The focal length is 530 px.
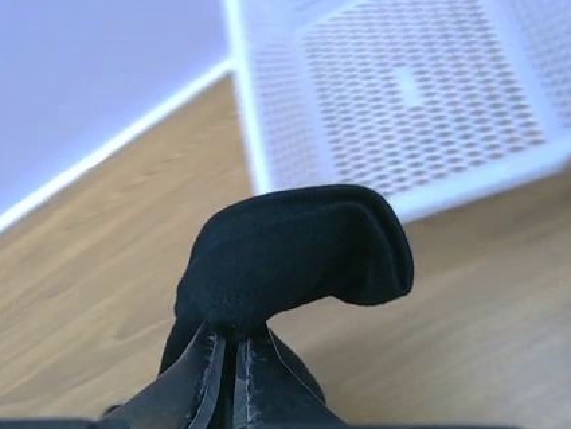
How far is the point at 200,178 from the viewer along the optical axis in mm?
588

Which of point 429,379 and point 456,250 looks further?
point 456,250

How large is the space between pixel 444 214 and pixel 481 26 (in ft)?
0.635

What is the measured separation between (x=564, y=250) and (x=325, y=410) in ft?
1.281

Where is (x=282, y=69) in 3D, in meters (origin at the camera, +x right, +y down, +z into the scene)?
(-0.003, -0.142, 0.537)

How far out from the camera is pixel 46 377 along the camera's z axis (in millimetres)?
558

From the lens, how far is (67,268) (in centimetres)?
61.4

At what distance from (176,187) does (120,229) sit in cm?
8.4

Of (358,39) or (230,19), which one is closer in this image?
(230,19)

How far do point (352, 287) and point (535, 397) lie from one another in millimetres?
292

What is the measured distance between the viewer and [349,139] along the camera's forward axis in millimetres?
525

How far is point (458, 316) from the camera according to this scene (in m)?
0.419

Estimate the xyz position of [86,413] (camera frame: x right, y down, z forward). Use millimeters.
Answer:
(-204, 203, 517)

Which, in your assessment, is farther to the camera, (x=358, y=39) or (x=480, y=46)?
(x=358, y=39)

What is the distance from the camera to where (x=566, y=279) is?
40.1cm

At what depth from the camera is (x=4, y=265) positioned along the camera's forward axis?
26.03 inches

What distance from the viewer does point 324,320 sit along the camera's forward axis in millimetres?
460

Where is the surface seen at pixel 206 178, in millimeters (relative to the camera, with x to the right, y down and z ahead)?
(-88, -39, 585)

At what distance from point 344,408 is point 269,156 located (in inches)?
8.35

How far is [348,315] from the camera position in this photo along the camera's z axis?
0.455 metres

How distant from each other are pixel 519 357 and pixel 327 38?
37.8cm

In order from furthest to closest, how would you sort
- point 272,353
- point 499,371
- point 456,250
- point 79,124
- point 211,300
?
point 79,124, point 456,250, point 499,371, point 211,300, point 272,353

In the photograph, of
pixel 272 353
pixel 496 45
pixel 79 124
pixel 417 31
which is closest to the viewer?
pixel 272 353
